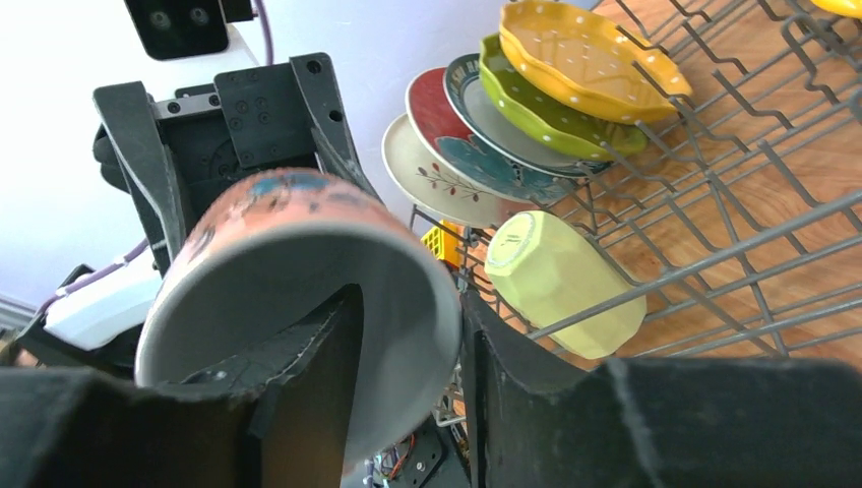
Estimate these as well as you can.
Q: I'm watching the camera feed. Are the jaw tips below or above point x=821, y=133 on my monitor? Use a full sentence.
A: In the 2D image, the jaw tips are below point x=821, y=133.
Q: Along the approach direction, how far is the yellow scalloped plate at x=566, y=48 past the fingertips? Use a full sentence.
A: Along where the gripper points, the separation between its tips and the yellow scalloped plate at x=566, y=48 is 33.4 centimeters.
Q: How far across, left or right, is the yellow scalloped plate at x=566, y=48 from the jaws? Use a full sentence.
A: I need to move sideways to line up with the yellow scalloped plate at x=566, y=48, and the move is 14.1 centimeters right.
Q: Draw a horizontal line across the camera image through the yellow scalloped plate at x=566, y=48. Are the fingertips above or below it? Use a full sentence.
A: In the camera image, the fingertips are below the yellow scalloped plate at x=566, y=48.
